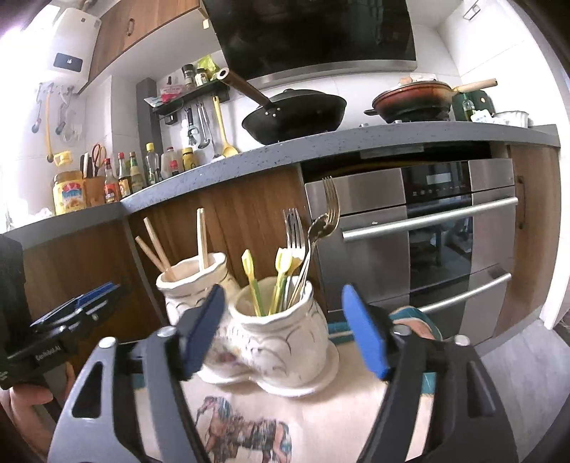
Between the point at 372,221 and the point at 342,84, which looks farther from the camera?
the point at 342,84

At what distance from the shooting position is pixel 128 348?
0.065 metres

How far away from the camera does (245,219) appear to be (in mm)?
448

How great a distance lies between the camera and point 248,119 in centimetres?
60.7

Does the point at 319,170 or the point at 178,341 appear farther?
the point at 319,170

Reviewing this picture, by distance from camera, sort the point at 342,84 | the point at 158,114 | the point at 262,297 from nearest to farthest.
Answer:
the point at 262,297 < the point at 342,84 < the point at 158,114

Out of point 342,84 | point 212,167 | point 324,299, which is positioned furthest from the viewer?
point 342,84

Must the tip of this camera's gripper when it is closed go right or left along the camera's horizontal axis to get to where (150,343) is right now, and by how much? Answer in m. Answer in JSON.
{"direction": "left", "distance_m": 0.051}

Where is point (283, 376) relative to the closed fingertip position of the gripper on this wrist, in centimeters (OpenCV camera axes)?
(0.0, 9.7, 4.4)

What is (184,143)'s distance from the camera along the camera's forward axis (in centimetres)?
96.8

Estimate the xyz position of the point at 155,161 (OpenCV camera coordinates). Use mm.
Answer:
(-541, -308, 785)

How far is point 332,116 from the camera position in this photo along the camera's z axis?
1.972 feet

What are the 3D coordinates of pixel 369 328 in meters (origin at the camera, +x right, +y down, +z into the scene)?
(0.036, 0.039, 0.079)

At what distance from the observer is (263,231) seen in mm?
449

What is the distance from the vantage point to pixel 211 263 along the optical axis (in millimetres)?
252

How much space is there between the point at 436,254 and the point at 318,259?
281 mm

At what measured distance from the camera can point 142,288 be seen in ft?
1.685

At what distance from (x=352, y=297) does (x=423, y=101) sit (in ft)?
2.327

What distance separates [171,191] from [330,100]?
19.64 inches

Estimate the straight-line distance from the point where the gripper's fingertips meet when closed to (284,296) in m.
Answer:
0.096

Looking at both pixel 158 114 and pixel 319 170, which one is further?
pixel 158 114

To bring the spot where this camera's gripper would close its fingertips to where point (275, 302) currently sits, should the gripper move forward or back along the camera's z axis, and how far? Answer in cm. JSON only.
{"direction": "forward", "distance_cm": 9.2}

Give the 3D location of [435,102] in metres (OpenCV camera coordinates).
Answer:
(0.483, -0.415, 0.470)

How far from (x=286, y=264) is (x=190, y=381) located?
0.214 metres

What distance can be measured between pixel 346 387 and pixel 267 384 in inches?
3.36

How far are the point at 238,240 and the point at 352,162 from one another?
32.5cm

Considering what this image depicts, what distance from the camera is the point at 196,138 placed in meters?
0.932
